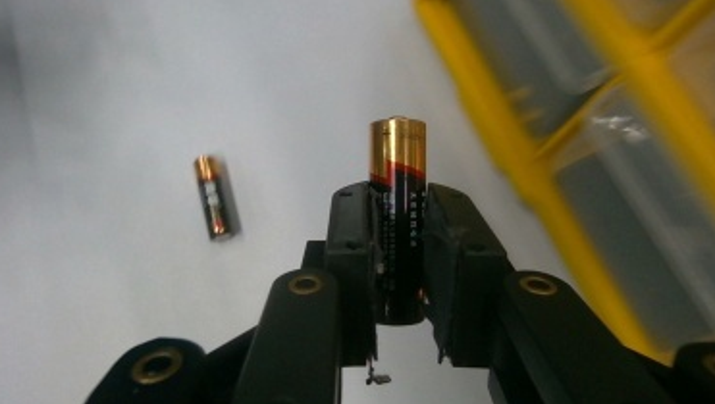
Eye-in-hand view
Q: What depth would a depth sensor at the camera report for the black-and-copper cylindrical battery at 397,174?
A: 3.9 inches
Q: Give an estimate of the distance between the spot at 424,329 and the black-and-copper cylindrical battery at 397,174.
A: 6.0 inches
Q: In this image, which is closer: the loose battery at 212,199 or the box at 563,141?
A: The box
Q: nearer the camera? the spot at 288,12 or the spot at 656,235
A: The spot at 656,235
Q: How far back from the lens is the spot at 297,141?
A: 10.3 inches
